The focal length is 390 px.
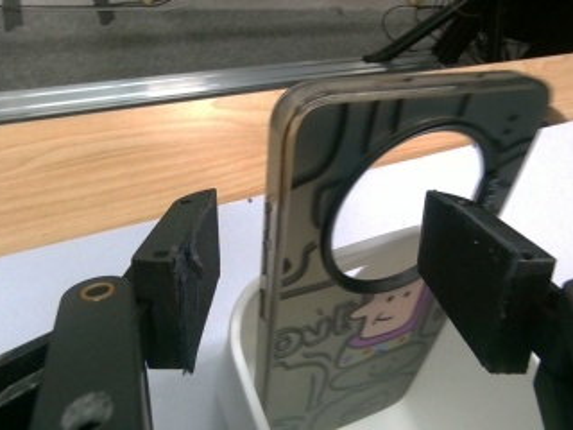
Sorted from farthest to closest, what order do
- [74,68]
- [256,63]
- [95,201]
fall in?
[256,63] > [74,68] > [95,201]

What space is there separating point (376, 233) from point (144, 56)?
4.044 ft

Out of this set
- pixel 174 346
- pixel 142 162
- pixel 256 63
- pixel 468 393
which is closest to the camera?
pixel 174 346

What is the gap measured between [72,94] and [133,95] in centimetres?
16.2

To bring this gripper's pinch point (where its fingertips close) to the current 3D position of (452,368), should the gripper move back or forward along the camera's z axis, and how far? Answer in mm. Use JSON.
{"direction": "forward", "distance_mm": 56}

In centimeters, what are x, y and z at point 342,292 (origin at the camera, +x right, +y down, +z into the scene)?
(1.7, 2.3, 11.7)

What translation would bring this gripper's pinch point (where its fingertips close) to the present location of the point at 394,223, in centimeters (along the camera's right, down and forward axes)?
(6.5, 0.3, 15.5)

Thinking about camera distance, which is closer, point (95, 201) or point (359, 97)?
point (359, 97)

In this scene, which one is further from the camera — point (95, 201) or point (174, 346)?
point (95, 201)

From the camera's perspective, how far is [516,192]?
31.1 centimetres

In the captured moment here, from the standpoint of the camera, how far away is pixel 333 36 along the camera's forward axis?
60.16 inches

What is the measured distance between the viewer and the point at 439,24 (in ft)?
4.62

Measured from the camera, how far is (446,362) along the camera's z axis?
169mm

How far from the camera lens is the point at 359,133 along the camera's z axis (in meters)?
0.09

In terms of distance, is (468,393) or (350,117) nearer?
(350,117)

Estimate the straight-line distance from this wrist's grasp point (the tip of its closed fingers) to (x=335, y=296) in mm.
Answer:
24

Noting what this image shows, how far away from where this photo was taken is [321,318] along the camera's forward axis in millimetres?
121

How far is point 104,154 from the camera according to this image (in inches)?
10.13

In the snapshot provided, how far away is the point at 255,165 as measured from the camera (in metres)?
0.28

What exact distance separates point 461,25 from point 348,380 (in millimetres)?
1635

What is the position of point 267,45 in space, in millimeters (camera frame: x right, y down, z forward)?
(-69, -615, 1409)

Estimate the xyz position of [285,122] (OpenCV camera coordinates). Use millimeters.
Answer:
(0, -19, 80)

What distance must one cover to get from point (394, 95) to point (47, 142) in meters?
0.25

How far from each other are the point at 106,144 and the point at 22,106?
1002mm

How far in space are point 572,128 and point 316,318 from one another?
1.265ft

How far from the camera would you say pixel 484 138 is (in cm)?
10.2

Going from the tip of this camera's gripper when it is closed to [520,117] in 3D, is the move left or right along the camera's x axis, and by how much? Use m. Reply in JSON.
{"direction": "right", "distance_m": 0.053}
